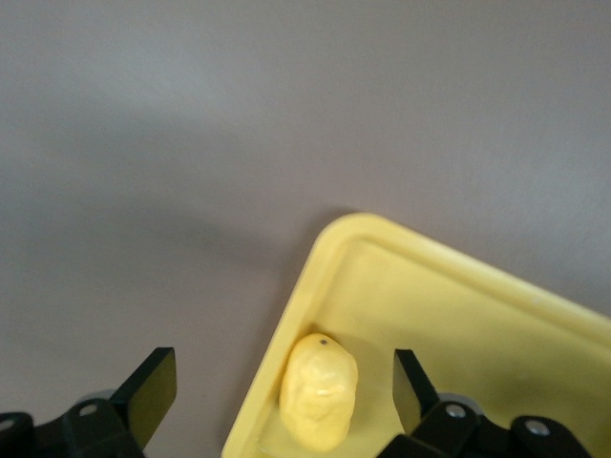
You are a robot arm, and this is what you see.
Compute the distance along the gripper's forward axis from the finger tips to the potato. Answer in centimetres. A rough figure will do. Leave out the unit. 10
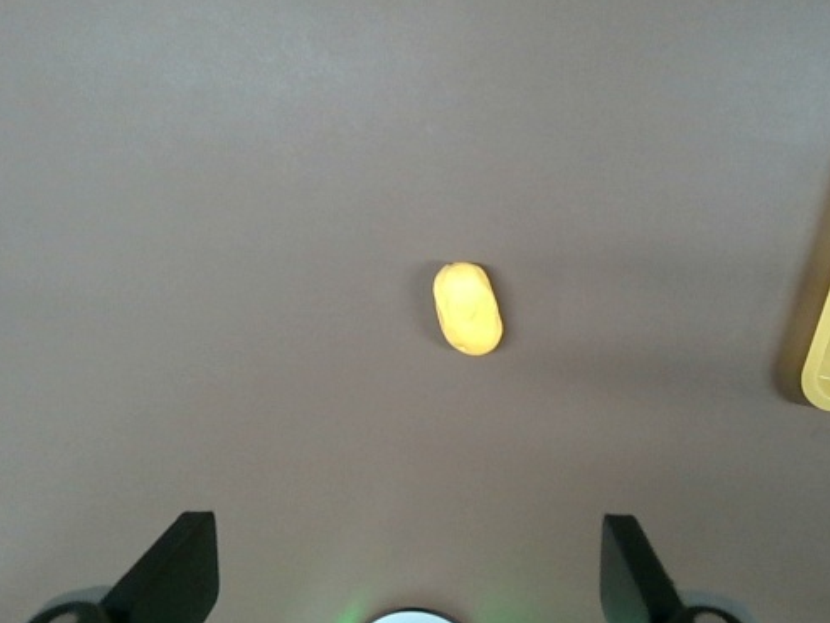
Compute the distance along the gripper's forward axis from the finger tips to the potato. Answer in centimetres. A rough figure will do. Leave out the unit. 41
